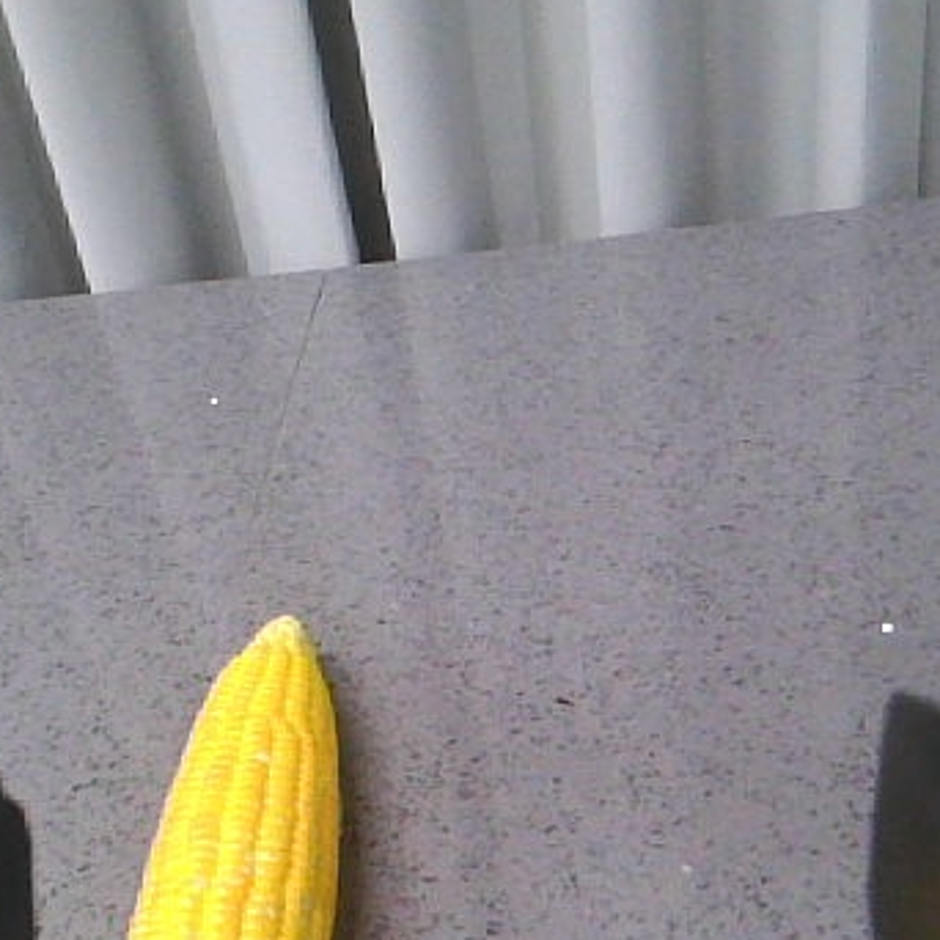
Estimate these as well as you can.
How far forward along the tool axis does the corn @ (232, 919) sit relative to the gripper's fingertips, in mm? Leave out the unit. 160
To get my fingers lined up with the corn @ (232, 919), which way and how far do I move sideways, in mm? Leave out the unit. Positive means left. 51
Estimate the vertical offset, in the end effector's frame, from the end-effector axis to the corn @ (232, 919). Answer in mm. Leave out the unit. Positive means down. 134
